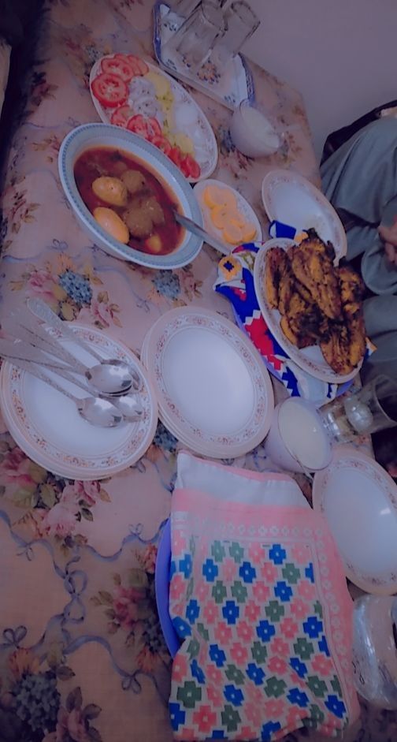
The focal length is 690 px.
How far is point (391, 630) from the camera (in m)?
0.977
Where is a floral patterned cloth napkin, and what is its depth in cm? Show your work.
Pixel: (257, 617)
Edges: (231, 468), (276, 738)
Span in pixels = sqrt((276 - 231)**2 + (738 - 468)**2) = 274 px
True span ~ 35.4 cm
Distance from the camera = focal length * true span / span in pixels = 690 * 35.4 / 274 = 89.1 cm
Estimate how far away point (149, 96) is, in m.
1.198
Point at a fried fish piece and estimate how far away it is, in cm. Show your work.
Pixel: (318, 275)
Edges: (304, 240), (337, 319)
Span in pixels = sqrt((337 - 304)**2 + (319 - 240)**2) = 86 px
True span ~ 15.1 cm
Distance from the camera = focal length * true span / span in pixels = 690 * 15.1 / 86 = 121.2 cm
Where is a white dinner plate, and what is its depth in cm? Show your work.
Pixel: (209, 382)
Edges: (169, 311), (246, 452)
Span in pixels = sqrt((246 - 169)**2 + (452 - 311)**2) = 161 px
True span ~ 24.3 cm
Distance from the camera = focal length * true span / span in pixels = 690 * 24.3 / 161 = 104.1 cm
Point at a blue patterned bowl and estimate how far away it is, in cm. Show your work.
Pixel: (154, 165)
Edges: (72, 130), (191, 261)
Span in pixels = sqrt((191 - 72)**2 + (261 - 130)**2) = 177 px
True span ~ 27.6 cm
Distance from the camera = focal length * true span / span in pixels = 690 * 27.6 / 177 = 107.6 cm
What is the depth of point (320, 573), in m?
0.977
